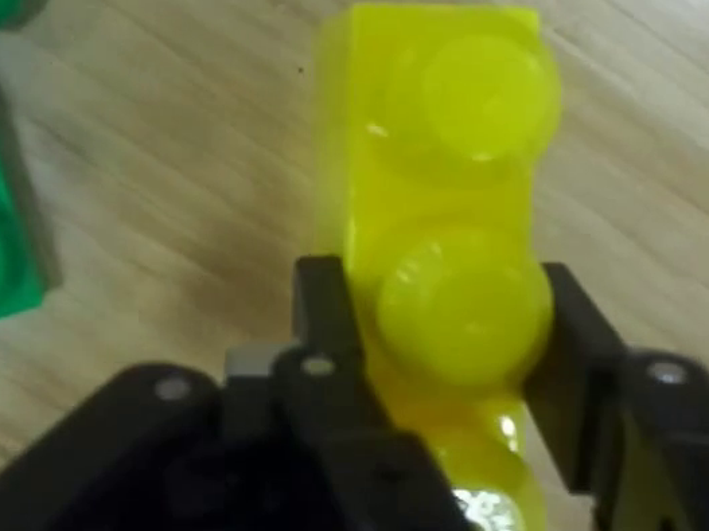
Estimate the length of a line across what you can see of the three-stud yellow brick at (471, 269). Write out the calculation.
Actual span ~ 3.1 cm
Edge pixels: (345, 266), (540, 271)
Apparent span = sqrt((540 - 345)**2 + (271 - 266)**2) = 195 px
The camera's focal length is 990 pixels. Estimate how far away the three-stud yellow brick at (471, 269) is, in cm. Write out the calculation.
Depth = focal length * actual span / apparent span = 990 * 3.1 / 195 = 15.7 cm
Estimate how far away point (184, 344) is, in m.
0.24
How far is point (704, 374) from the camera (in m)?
0.13
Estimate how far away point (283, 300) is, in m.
0.24
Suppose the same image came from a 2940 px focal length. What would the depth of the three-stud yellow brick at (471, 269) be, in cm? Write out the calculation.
Depth = focal length * actual span / apparent span = 2940 * 3.1 / 195 = 46.7 cm
